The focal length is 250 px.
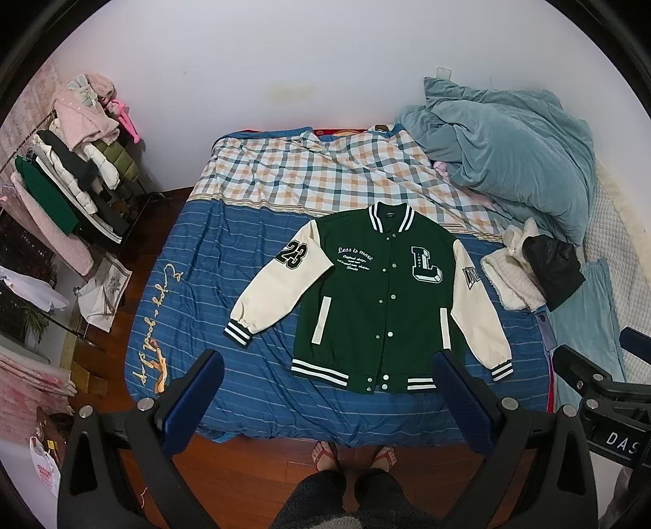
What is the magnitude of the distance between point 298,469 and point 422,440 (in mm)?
846

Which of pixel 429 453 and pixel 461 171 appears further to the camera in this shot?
pixel 429 453

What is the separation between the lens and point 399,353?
2.372 feet

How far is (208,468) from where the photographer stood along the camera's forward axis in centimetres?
108.3

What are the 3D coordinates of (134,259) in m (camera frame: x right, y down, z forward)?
(-1.528, -0.240, 1.573)

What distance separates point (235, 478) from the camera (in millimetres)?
1074

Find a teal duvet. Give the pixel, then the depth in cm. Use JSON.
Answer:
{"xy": [509, 163], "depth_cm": 73.5}

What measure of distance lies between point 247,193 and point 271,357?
0.685 meters

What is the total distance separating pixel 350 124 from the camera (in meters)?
1.153

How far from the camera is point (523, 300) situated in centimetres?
76.3

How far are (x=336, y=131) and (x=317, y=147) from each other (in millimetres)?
220

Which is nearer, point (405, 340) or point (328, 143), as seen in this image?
point (405, 340)

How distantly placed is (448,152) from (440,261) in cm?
53.5

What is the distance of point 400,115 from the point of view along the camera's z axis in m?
1.030

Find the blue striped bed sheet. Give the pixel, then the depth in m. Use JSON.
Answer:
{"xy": [212, 285], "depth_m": 0.795}

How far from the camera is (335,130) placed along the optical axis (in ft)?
3.833

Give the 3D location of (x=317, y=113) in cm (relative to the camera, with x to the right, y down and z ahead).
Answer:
(-3.7, -94.8, 109.9)

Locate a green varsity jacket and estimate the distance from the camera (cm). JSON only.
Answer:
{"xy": [379, 301], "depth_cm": 79.2}

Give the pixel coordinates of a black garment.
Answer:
(549, 269)

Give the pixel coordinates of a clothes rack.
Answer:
(69, 183)

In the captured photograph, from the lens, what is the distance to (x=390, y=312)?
77.7 cm

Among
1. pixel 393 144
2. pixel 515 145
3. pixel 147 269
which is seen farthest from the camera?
pixel 147 269
